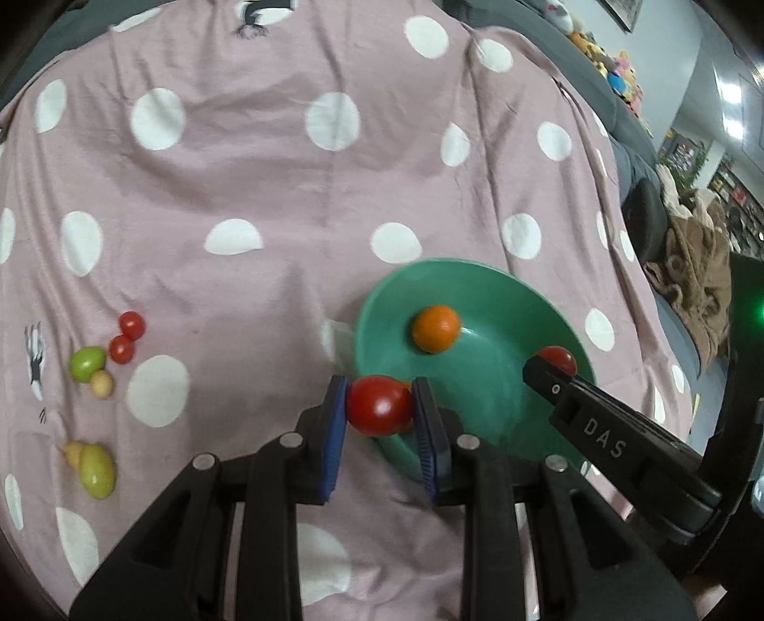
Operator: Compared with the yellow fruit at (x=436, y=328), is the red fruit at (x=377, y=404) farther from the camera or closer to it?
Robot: closer
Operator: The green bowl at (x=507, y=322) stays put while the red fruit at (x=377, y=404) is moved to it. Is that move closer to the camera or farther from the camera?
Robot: farther
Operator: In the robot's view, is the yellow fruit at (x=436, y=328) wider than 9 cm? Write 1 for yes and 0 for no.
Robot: 0
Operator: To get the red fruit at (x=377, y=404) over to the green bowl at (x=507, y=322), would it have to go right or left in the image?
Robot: right
